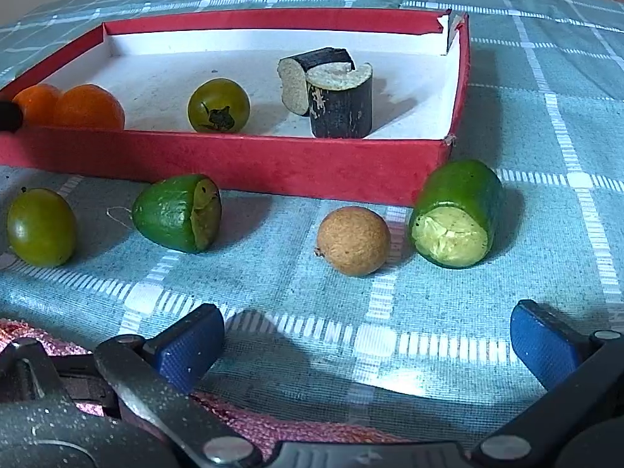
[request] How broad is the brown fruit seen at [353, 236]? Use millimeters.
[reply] ~26 mm
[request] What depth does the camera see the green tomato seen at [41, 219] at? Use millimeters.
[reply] ~162 mm
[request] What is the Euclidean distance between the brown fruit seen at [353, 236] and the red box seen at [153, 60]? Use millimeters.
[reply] ~293 mm
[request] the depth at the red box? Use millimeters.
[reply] ~359 mm
